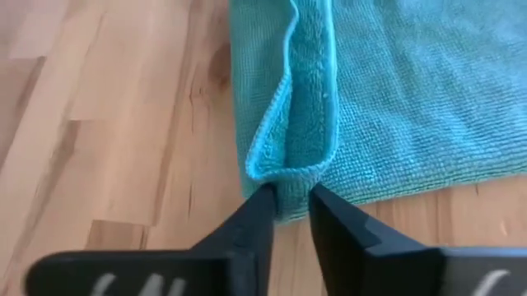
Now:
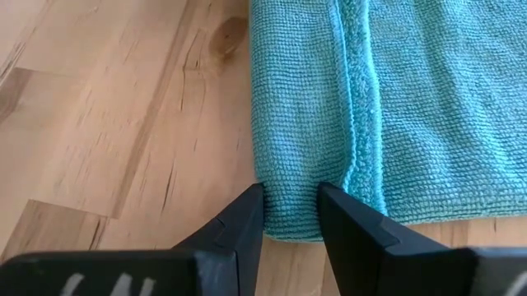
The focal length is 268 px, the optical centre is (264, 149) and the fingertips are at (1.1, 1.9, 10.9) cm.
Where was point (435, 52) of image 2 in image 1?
[395, 42]
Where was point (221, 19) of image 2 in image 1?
[215, 48]
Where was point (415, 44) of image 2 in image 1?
[376, 38]
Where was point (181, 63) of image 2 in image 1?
[188, 93]
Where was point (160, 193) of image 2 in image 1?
[185, 202]
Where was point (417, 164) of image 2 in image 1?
[382, 146]
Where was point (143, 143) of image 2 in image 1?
[167, 164]
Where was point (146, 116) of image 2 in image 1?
[167, 142]
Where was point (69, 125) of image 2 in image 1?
[112, 158]
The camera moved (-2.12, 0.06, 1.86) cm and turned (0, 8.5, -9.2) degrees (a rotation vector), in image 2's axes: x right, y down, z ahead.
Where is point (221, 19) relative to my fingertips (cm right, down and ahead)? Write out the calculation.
In image 1: (215, 48)
Lens distortion: small
Without the rotation = (215, 48) rotated by (0, -8.5, 9.2) degrees = (190, 34)
Shift in x = 190 − 221 = -31 px
Pixels from centre = 190 − 264 = -74 px
Depth = (focal length × move right − pixels from centre × move ahead) / shift = (268 × (-2.12) − (-74) × 1.86) / (-31) = (-568.16 − (-137.64)) / (-31) = -430.52 / (-31) = 13.9 cm
Right of the camera = (x − centre x) × depth / focal length = (221 − 264) × 13.9 / 268 = -2.2 cm
Down from the camera = (y − centre y) × depth / focal length = (19 − 149) × 13.9 / 268 = -6.7 cm
From the fingertips = (right, down, depth) − fingertips = (-2.2, -6.7, 13.9) − (1.1, 1.9, 10.9) = (-3.3, -8.6, 3.0) cm
If I closed now, would that point be between the fingertips? no
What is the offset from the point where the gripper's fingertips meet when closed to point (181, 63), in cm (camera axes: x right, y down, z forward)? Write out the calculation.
In image 1: (188, 93)
Lens distortion: small
Without the rotation = (188, 93) rotated by (0, -8.5, 9.2) degrees = (154, 75)
Shift in x = 154 − 181 = -27 px
Pixels from centre = 154 − 264 = -110 px
Depth = (focal length × move right − pixels from centre × move ahead) / shift = (268 × (-2.12) − (-110) × 1.86) / (-27) = (-568.16 − (-204.6)) / (-27) = -363.56 / (-27) = 13.5 cm
Right of the camera = (x − centre x) × depth / focal length = (181 − 264) × 13.5 / 268 = -4.2 cm
Down from the camera = (y − centre y) × depth / focal length = (63 − 149) × 13.5 / 268 = -4.3 cm
From the fingertips = (right, down, depth) − fingertips = (-4.2, -4.3, 13.5) − (1.1, 1.9, 10.9) = (-5.3, -6.2, 2.6) cm
If I closed now, would that point be between the fingertips? no
